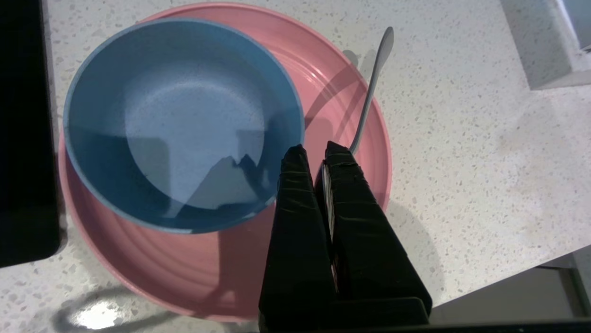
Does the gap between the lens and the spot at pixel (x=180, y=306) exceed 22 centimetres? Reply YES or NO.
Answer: NO
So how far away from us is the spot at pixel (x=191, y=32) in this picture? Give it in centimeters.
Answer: 17.3 centimetres
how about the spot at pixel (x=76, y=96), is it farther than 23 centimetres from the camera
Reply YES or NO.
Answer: NO
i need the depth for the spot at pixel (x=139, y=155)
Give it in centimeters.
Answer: 19.0 centimetres
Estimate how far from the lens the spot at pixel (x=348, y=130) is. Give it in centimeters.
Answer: 23.3 centimetres
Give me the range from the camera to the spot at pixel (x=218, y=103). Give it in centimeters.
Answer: 20.9 centimetres
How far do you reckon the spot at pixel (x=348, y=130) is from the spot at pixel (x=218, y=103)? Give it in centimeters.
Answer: 9.7 centimetres
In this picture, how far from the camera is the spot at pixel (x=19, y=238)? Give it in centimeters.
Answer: 16.4 centimetres
